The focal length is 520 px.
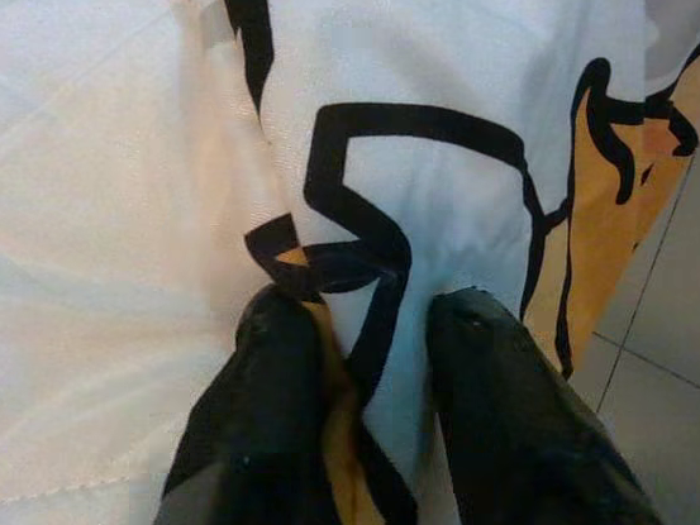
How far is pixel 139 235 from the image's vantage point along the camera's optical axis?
97mm

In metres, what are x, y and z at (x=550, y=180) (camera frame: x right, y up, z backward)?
(0.048, 0.020, -0.125)

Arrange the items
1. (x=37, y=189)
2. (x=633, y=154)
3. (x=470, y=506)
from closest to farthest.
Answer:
1. (x=470, y=506)
2. (x=37, y=189)
3. (x=633, y=154)

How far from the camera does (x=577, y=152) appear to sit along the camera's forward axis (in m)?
0.143

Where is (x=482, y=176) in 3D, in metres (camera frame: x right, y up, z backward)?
(0.024, 0.016, -0.095)

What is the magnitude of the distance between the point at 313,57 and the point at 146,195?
4.2 cm

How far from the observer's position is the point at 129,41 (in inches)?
4.11

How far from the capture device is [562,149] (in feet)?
0.416

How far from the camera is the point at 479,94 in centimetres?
9.3

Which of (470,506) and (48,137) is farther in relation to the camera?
(48,137)

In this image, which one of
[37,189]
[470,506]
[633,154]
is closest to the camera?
[470,506]

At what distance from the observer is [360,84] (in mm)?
82

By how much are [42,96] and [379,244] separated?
0.074 meters

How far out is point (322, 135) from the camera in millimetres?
80

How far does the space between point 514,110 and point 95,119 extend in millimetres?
81

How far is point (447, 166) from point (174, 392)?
2.52 inches

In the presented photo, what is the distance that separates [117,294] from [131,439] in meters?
0.027

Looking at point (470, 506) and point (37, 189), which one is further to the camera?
point (37, 189)

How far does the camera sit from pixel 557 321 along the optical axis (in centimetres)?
16.5

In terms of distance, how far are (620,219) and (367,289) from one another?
126 millimetres

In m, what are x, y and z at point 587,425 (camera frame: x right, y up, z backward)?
(0.028, -0.020, -0.062)

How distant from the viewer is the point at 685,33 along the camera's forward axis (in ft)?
0.524
